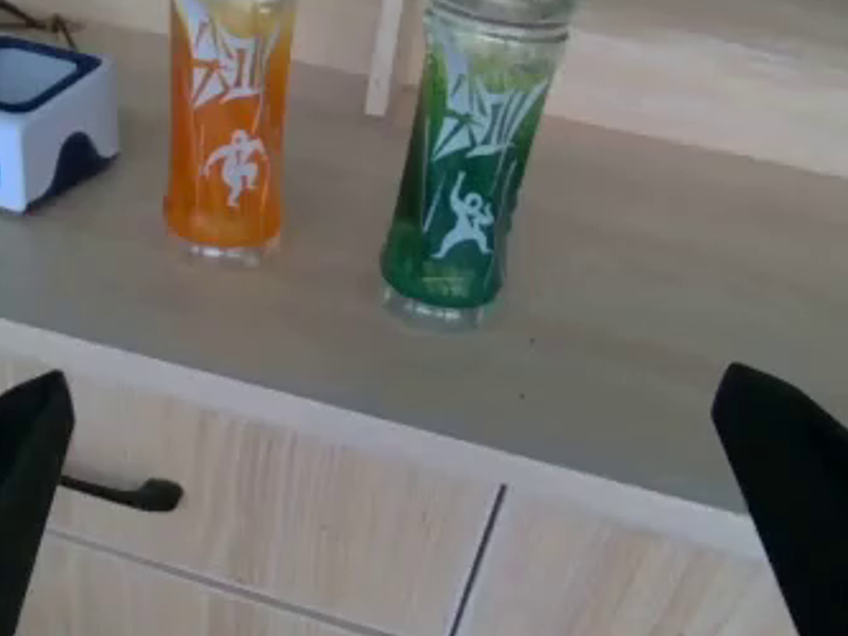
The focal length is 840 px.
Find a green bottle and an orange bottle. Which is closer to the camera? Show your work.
Green bottle: pixel (497, 11), depth ≈ 34.8 cm
Orange bottle: pixel (235, 75), depth ≈ 40.9 cm
Comparison: 34.8 < 40.9
Closer: green bottle
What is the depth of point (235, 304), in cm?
47.3
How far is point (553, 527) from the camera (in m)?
0.406
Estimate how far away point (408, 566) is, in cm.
43.8
